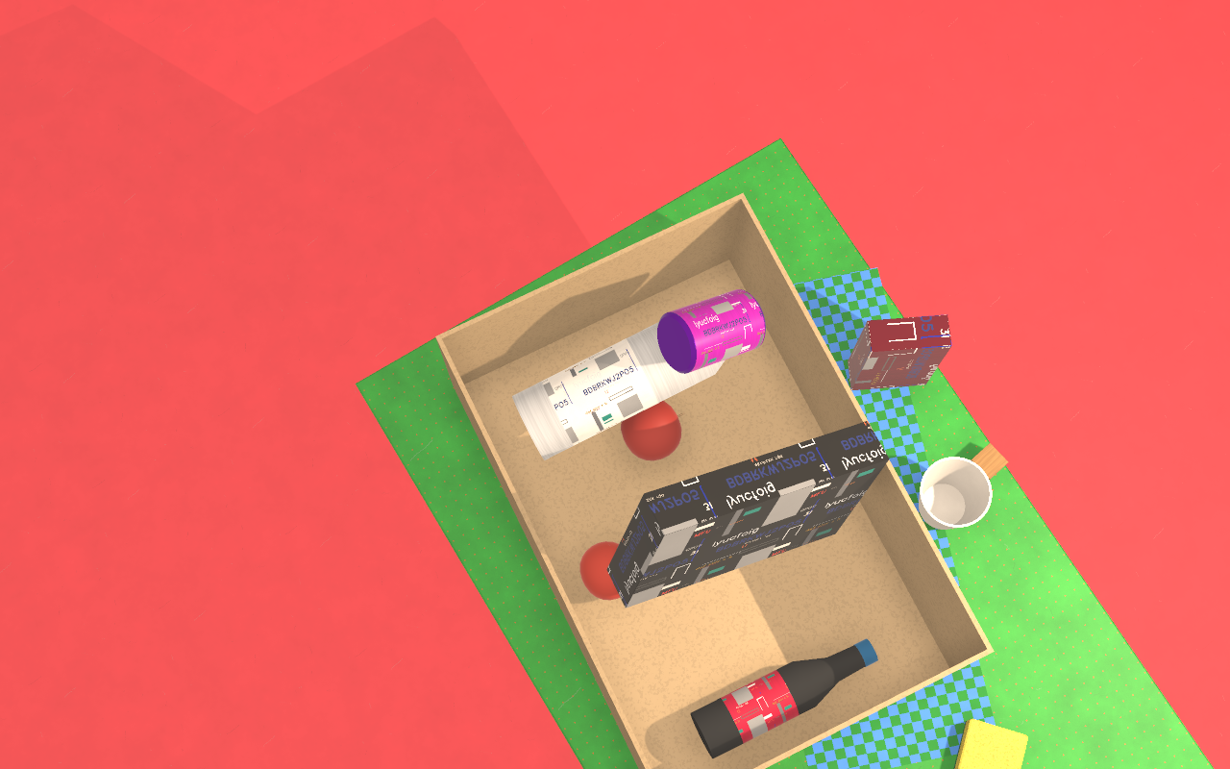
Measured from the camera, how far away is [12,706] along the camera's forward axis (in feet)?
8.892

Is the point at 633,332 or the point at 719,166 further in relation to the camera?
the point at 719,166

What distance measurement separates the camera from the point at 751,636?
208.9 cm

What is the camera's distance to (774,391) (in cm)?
217.0

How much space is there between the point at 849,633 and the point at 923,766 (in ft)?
0.590

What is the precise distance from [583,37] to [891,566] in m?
1.295

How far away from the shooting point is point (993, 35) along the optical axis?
3.014 meters

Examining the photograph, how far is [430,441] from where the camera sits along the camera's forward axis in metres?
2.157

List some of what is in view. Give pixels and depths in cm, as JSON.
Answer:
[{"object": "cup", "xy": [954, 493], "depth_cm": 213.4}, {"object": "block", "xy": [990, 460], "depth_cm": 211.6}]

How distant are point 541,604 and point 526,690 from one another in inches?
25.69

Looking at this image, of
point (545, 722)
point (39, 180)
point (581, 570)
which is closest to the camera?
point (581, 570)

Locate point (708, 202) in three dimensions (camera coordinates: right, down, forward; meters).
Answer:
(0.123, -0.240, 2.241)

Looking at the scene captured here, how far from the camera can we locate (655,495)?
5.986ft

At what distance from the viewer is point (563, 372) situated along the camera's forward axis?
205.5 centimetres

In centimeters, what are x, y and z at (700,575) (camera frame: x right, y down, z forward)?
(9.9, 22.2, 197.5)

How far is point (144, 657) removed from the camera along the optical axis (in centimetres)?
273.0

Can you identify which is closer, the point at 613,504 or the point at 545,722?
the point at 613,504

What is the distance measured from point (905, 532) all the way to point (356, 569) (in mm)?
1100
